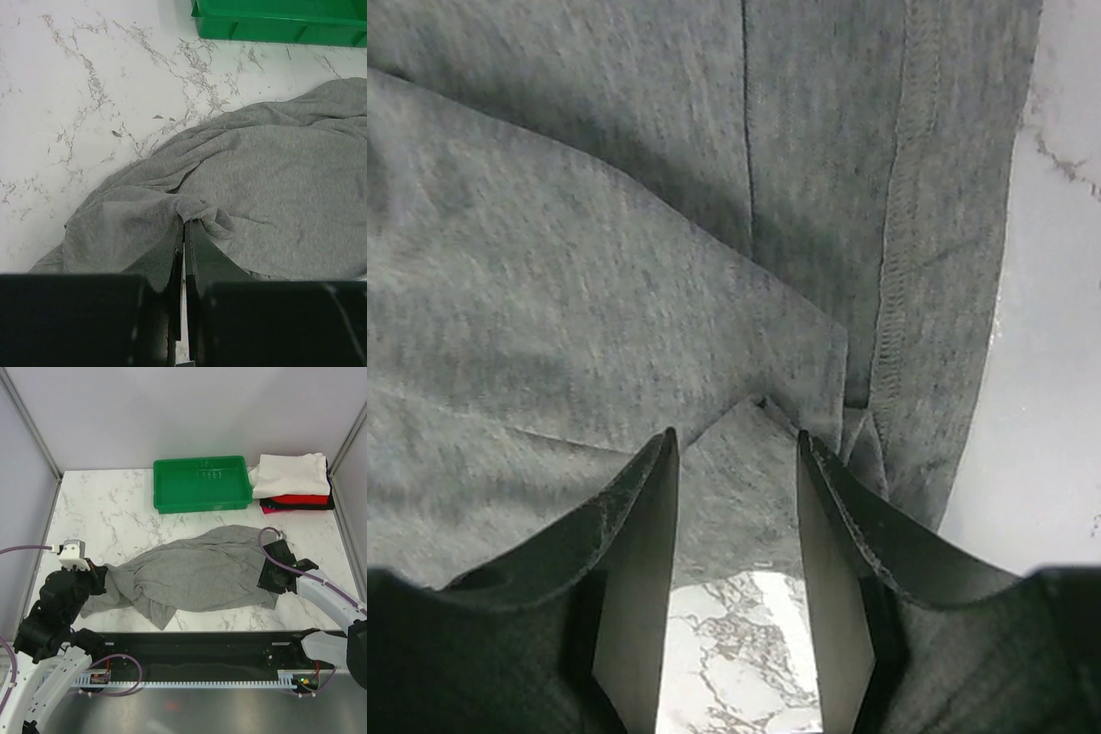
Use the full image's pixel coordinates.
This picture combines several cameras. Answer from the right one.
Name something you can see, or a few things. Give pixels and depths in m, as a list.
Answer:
- hem (901, 291): 0.157 m

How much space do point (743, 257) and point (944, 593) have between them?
9.7 cm

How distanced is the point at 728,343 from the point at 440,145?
7.6cm

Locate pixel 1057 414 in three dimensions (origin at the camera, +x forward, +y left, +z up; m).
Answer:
(0.165, -0.081, -0.012)

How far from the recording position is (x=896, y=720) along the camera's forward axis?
6.2 cm

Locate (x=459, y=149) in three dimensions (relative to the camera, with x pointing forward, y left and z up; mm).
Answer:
(144, 60, 47)

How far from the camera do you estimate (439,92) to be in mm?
148

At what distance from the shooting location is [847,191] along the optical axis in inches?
5.80

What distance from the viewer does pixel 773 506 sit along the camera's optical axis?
17.3 centimetres

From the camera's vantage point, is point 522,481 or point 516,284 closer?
point 516,284

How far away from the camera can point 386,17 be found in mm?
143

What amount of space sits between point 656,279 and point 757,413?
0.040 meters

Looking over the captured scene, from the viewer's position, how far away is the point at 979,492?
0.178 m

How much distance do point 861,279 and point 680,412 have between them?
57 mm

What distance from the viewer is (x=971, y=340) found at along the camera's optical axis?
160 mm

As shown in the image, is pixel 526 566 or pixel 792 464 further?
pixel 792 464

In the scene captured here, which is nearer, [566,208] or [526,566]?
[526,566]

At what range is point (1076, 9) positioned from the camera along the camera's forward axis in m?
0.127
